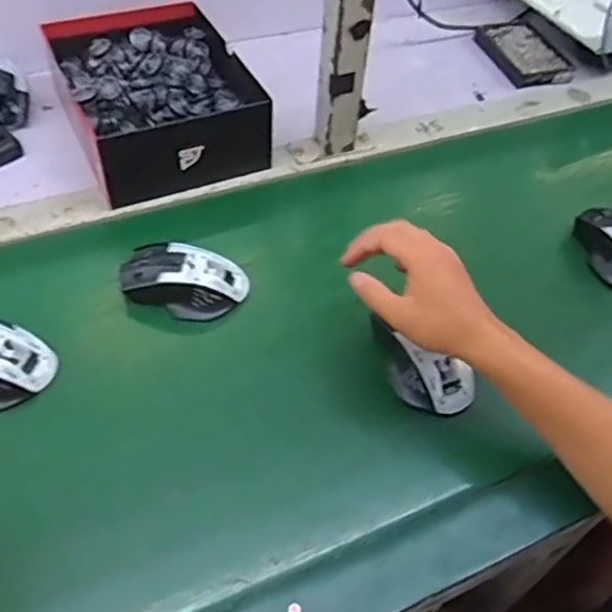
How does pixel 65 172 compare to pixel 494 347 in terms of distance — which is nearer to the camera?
pixel 494 347

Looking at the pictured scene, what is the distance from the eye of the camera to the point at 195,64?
77.1 cm

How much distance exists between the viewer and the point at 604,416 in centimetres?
46.3

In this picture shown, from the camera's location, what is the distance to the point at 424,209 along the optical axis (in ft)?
3.424

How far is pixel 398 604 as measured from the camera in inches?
17.84

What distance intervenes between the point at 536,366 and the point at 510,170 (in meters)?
0.523

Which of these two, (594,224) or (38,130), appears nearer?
(594,224)

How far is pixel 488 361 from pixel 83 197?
46.5 centimetres

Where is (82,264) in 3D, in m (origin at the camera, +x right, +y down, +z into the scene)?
(-0.213, -0.040, 0.634)

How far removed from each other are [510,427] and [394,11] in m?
0.576

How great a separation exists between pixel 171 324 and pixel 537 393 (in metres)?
0.332

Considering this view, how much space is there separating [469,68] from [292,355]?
53.5 cm

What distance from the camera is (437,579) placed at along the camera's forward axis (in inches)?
18.30

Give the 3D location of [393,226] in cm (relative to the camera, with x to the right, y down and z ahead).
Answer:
(6.9, -6.3, 51.3)

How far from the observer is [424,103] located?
0.869 m

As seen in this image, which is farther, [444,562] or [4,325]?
[4,325]

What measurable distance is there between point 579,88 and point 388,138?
307 mm

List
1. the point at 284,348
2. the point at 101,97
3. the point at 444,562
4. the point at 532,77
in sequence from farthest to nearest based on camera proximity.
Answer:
the point at 532,77
the point at 101,97
the point at 284,348
the point at 444,562

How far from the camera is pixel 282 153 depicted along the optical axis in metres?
0.775

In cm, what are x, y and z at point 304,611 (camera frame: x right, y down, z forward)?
(-0.1, 20.7, 44.8)

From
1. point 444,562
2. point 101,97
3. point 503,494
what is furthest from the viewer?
point 101,97

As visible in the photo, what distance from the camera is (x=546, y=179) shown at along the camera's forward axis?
0.946 metres

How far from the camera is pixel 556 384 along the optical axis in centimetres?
47.0
